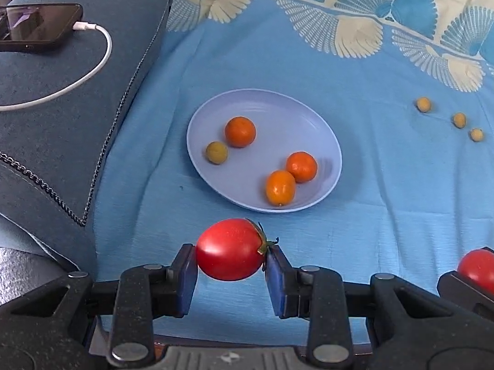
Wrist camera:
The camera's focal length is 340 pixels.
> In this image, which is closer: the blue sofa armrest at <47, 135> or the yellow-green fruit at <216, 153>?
the blue sofa armrest
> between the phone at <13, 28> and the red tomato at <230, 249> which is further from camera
the phone
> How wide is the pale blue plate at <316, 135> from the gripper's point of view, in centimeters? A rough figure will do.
20 centimeters
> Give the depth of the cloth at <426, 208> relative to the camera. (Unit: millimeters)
421 millimeters
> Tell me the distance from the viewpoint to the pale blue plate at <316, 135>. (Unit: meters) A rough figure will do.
0.45 meters
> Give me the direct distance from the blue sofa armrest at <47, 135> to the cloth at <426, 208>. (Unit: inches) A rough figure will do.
18 inches
